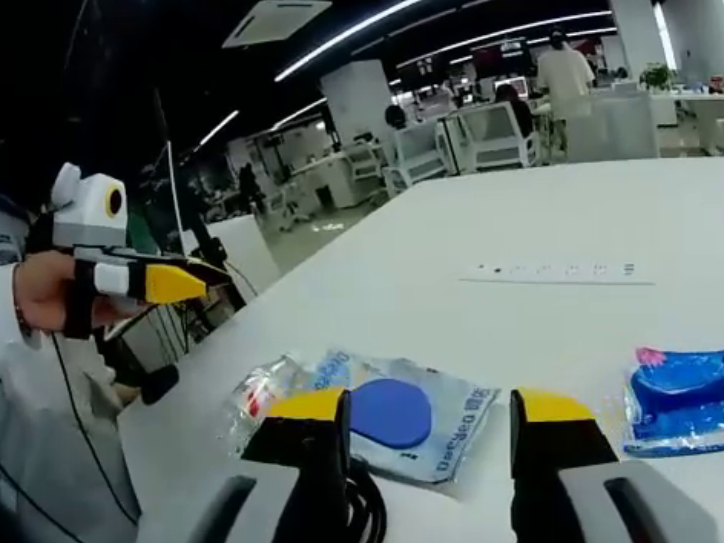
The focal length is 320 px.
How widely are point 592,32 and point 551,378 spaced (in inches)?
247.80

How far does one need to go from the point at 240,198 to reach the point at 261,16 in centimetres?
328.4

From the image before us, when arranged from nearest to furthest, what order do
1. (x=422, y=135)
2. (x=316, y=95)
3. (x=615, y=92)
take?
(x=615, y=92), (x=422, y=135), (x=316, y=95)

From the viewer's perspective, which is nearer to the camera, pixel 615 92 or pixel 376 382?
pixel 376 382

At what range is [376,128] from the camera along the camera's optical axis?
548.4 cm

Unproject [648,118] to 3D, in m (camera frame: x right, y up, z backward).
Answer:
(1.207, 0.655, -0.869)

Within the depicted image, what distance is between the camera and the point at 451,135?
3.266 meters

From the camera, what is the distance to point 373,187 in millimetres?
4304

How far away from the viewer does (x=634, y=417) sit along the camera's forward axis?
16.2 centimetres

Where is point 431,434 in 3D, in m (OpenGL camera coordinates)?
(0.055, -0.146, -0.257)

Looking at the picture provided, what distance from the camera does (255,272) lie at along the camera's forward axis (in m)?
2.128

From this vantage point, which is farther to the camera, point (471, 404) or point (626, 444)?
point (471, 404)

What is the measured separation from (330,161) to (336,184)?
1.126 feet

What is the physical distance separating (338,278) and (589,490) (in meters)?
0.626

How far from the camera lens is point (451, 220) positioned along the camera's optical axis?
0.712 metres

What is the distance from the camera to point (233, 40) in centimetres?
253.1

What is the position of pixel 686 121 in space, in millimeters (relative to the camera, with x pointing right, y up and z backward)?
(5207, 2423, -2826)

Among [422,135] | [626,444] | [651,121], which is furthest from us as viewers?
[422,135]

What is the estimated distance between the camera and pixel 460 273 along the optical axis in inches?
19.51

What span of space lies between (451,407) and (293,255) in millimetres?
3358

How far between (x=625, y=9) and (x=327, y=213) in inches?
233.47

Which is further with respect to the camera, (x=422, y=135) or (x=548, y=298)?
(x=422, y=135)

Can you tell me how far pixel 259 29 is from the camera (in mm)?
2538
